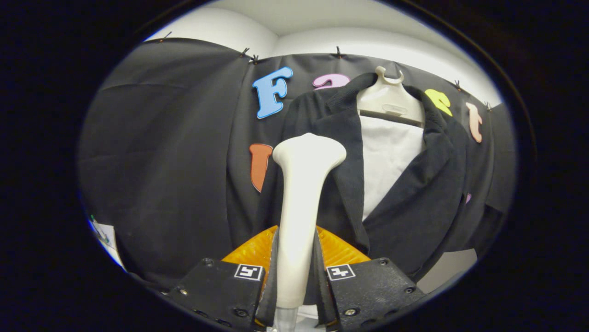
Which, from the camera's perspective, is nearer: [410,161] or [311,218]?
[311,218]

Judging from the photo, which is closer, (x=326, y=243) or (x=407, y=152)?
(x=326, y=243)

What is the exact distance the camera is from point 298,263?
0.305ft

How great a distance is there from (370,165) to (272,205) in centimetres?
19.7

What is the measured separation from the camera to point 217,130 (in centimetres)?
68.6

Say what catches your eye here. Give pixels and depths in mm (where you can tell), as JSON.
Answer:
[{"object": "cream hanger", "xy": [389, 99]}, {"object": "pale wall", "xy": [321, 32]}, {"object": "white panel", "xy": [386, 161], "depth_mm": 201}, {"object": "black jacket", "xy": [414, 193], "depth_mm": 163}, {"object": "cream garment steamer", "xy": [301, 193], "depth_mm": 130}]

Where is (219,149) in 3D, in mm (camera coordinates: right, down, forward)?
(-431, -117, 717)

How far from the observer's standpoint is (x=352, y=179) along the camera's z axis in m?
0.195

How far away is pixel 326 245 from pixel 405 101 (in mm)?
290

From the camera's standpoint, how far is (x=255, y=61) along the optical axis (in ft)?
2.410

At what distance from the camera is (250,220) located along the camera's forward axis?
79.7 centimetres

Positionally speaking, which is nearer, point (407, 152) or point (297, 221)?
point (297, 221)

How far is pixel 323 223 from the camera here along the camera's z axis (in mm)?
215

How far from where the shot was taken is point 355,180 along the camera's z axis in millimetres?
194

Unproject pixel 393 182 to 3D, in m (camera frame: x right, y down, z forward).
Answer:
(0.142, 0.026, 0.190)

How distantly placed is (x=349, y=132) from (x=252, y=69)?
97.9cm

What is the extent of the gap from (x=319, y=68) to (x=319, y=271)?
942 millimetres

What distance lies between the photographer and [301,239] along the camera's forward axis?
0.352ft
